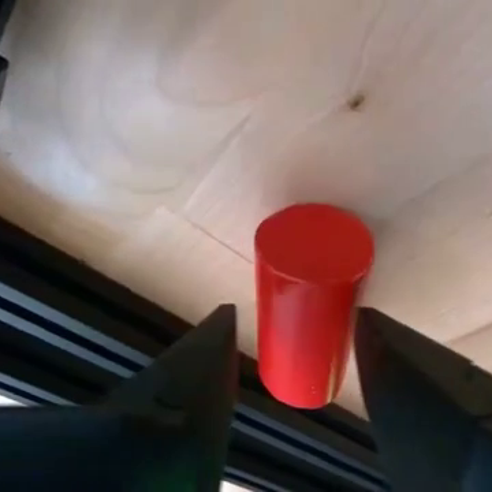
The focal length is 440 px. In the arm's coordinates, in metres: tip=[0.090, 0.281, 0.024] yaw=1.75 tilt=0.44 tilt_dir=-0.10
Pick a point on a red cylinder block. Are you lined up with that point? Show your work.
Red cylinder block: at (312, 301)
Where the gripper would land: (285, 326)
Error right in the image ~ 0.005 m
Error up in the image ~ 0.010 m
Image right, in the arm's axes = (cos(yaw), sin(yaw)) = (cos(1.75), sin(1.75)) = (-0.178, 0.984)
Image up, in the arm's axes = (-sin(yaw), cos(yaw)) = (-0.984, -0.178)
Move = error right * image right + error up * image up = 0.005 * (-0.178, 0.984) + 0.010 * (-0.984, -0.178) = (-0.011, 0.003) m
Goal = tip + move = (0.090, 0.281) + (-0.011, 0.003) = (0.079, 0.284) m
Length of the move = sqrt((-0.011)**2 + 0.003**2) = 0.011 m
Lined up (within 0.02 m)? 0.011 < 0.02, so yes
